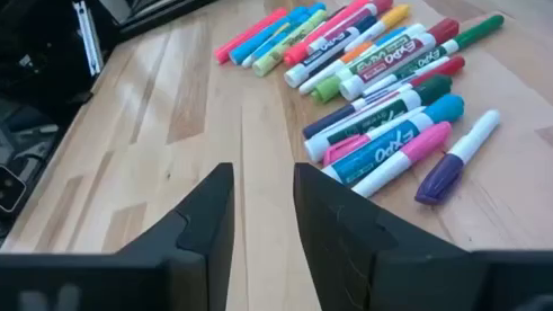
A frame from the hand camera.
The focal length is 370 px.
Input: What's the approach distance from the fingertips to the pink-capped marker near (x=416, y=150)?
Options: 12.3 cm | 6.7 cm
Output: 12.3 cm
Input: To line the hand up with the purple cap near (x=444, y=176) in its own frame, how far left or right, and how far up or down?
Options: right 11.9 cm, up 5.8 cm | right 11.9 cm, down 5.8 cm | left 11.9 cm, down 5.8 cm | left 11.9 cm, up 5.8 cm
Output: right 11.9 cm, down 5.8 cm
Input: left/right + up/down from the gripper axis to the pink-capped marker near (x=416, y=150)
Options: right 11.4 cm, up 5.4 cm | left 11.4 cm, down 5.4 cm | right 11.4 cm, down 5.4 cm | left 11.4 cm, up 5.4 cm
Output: right 11.4 cm, down 5.4 cm
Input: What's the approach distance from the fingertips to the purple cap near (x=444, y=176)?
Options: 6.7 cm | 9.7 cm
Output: 9.7 cm
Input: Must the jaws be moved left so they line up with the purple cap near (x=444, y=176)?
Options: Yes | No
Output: No
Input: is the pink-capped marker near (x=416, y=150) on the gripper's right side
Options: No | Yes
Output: Yes
